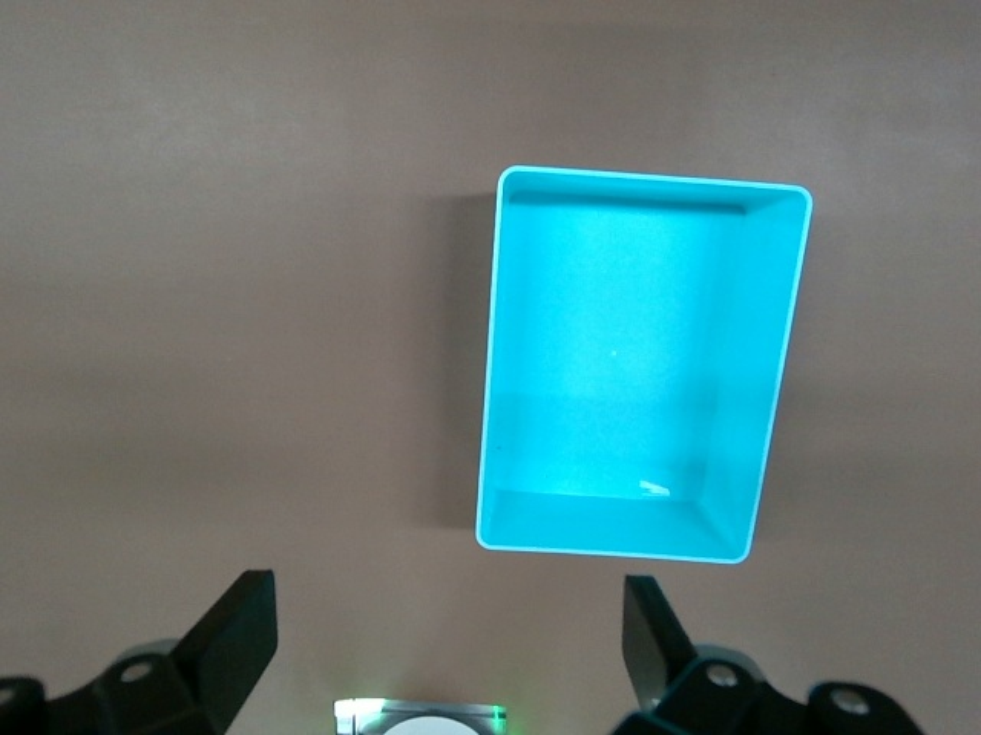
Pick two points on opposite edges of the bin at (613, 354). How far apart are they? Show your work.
Physical size ≈ 26.1 cm
Edges: (487, 357), (782, 376)
Size in the image = sqrt((782 - 487)^2 + (376 - 357)^2) = 296 px
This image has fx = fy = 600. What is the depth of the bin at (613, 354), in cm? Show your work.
Distance from the camera = focal length * physical size / size in the image = 600 * 26.1 / 296 = 52.9 cm
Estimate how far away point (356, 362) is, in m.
0.58
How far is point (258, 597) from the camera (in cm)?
13.9
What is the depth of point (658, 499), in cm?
60.9
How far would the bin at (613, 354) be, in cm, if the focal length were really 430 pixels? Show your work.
Distance from the camera = focal length * physical size / size in the image = 430 * 26.1 / 296 = 37.9 cm
